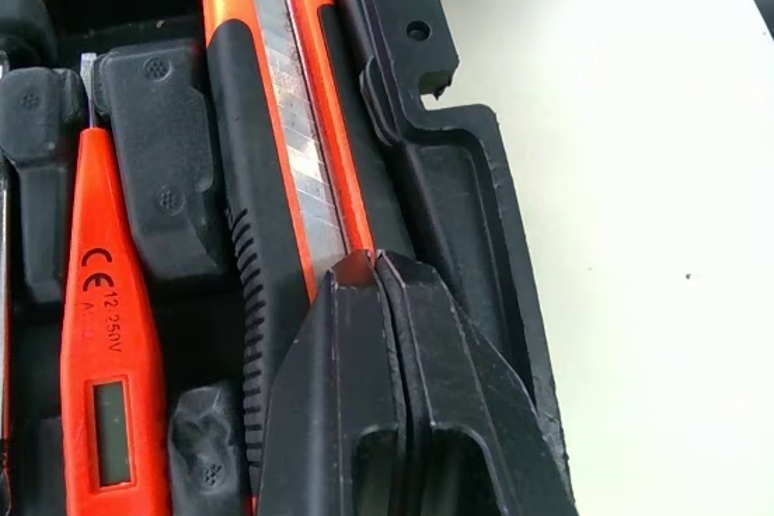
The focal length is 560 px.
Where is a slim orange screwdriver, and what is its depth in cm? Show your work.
Pixel: (112, 383)
Opposite edges: (65, 317), (151, 313)
Apparent span = √((151 - 65)² + (317 - 313)²) = 86 px
Physical span ≈ 1.5 cm
Depth = focal length · physical span / apparent span = 560 · 1.5 / 86 = 9.8 cm
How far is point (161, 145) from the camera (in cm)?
10.8
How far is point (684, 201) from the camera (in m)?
0.128
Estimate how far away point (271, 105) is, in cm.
10.7
